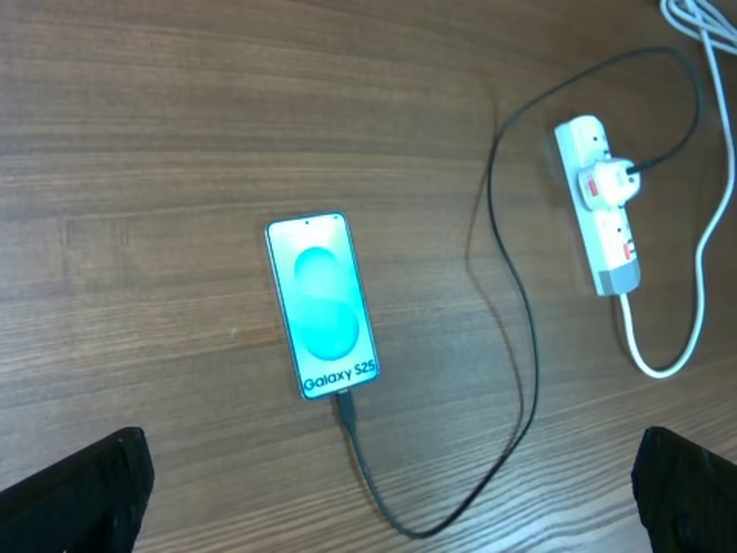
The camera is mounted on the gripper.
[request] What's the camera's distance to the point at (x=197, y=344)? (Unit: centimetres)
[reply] 38.1 cm
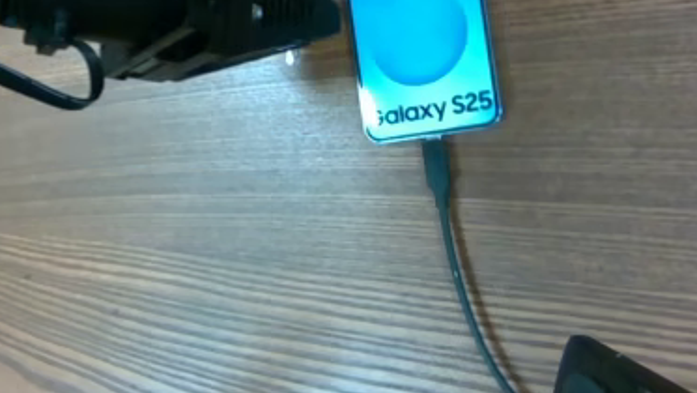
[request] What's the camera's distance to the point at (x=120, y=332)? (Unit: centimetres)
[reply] 43.2 cm
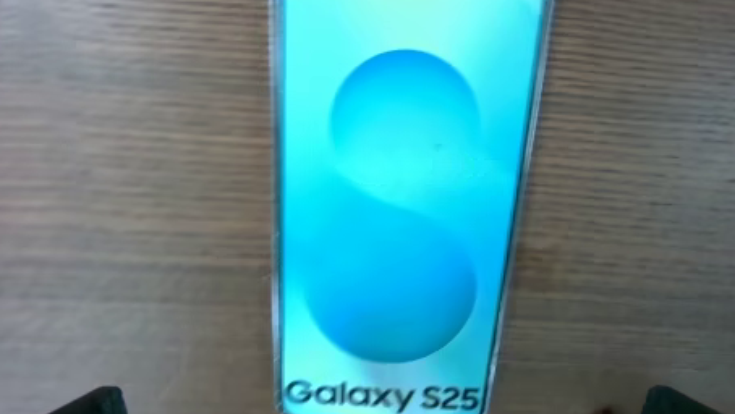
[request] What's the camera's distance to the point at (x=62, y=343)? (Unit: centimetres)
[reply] 17.5 cm
